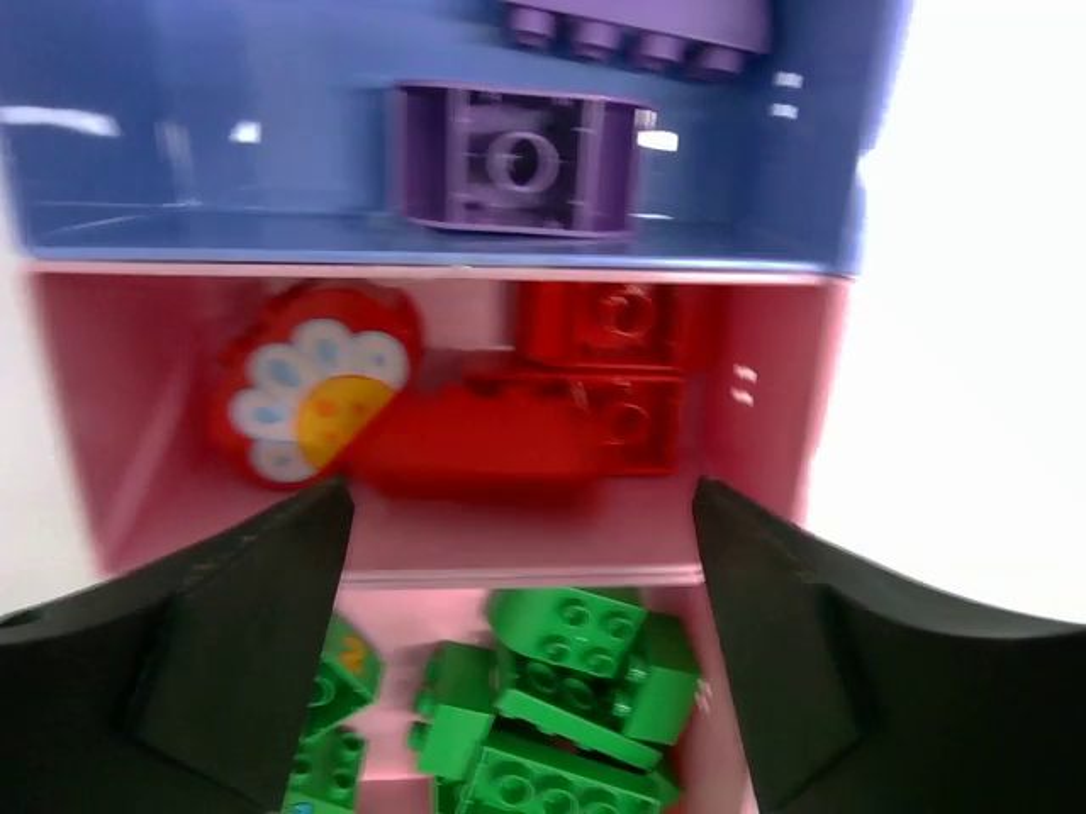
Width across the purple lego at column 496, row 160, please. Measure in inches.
1.2 inches
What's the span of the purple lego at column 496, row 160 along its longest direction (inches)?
2.2 inches
